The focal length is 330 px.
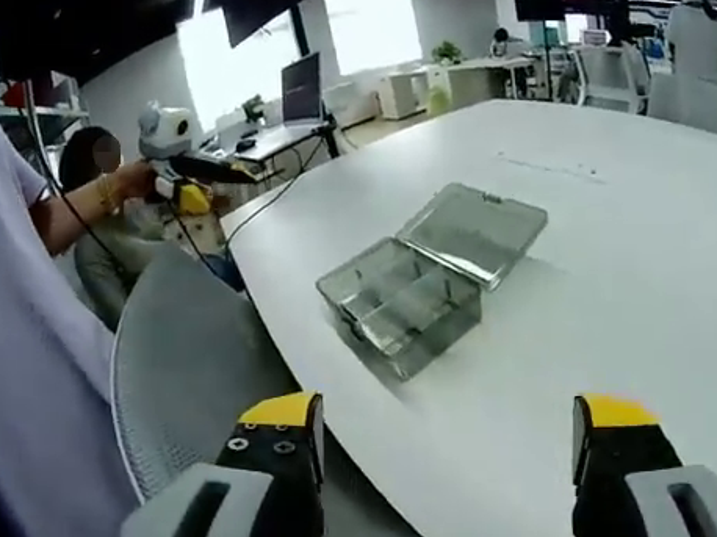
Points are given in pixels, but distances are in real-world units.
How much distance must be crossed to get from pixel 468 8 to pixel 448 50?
211.9 centimetres

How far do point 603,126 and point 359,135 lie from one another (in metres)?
4.092

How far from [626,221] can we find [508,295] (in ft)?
0.786

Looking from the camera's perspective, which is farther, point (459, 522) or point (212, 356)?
point (212, 356)

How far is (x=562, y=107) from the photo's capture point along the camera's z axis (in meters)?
0.944

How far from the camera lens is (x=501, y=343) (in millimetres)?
295

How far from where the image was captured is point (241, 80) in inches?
150.38

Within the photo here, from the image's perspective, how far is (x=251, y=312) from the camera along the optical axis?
48.2cm

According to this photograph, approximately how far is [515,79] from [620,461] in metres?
4.520

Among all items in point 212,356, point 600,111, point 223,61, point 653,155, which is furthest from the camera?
point 223,61

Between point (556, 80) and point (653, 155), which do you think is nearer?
point (653, 155)

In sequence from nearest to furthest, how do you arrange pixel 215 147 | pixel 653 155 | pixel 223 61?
pixel 653 155, pixel 215 147, pixel 223 61

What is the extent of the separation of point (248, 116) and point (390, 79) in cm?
258.2

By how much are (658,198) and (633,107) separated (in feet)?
5.854

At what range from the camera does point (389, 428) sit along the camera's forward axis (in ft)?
0.876

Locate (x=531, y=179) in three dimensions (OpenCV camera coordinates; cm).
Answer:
(32.1, -17.0, 54.3)

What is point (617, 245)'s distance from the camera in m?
0.332

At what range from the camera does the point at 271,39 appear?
3.739 metres

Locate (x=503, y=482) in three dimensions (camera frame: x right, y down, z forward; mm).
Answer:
(96, 164, 191)

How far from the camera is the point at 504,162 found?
2.086ft

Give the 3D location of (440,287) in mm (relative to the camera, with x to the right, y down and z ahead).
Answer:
(81, 19, 320)

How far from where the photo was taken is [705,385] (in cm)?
15.2

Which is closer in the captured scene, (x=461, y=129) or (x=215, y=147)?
(x=461, y=129)
